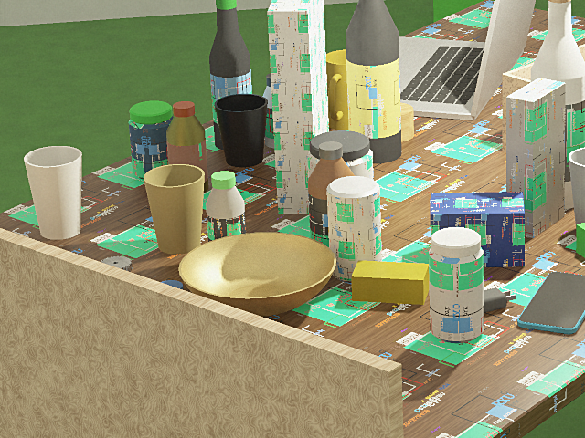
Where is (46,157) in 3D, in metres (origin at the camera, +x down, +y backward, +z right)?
(-0.083, -2.652, -0.333)

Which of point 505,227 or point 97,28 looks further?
point 97,28

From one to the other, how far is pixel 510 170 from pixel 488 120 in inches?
16.96

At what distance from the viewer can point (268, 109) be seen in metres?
2.889

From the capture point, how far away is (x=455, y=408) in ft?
7.096

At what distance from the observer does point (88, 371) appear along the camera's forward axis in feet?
7.287

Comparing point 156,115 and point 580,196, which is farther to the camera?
point 156,115

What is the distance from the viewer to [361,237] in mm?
2441

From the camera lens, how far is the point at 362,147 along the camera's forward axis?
2.573 meters

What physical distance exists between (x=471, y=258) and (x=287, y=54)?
18.48 inches

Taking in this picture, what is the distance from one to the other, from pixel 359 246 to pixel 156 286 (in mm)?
412

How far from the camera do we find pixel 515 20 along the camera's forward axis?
10.113 ft

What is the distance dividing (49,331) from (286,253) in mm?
378

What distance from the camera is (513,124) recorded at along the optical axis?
252.3 cm

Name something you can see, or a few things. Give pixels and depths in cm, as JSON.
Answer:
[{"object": "cup", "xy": [175, 206], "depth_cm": 253.9}, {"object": "box", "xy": [537, 151], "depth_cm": 253.0}]

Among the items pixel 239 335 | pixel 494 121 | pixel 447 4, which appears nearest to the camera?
pixel 239 335

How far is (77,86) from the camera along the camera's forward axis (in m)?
5.433

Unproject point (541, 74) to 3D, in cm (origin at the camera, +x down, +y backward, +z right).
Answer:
(-19.1, -259.0, 32.9)
